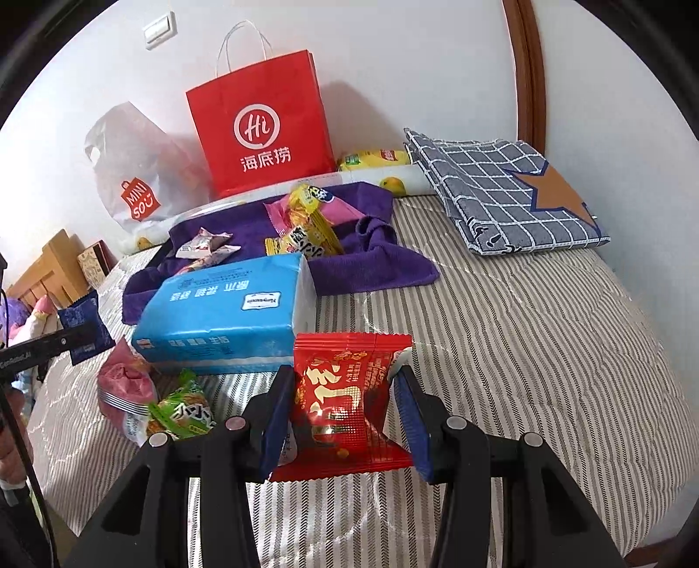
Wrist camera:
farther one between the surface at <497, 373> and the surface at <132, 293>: surface at <132, 293>
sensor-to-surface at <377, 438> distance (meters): 0.095
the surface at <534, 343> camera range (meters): 0.183
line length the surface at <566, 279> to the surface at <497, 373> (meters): 0.168
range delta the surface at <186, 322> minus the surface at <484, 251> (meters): -0.073
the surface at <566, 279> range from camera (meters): 0.228
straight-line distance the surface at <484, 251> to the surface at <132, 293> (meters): 0.433
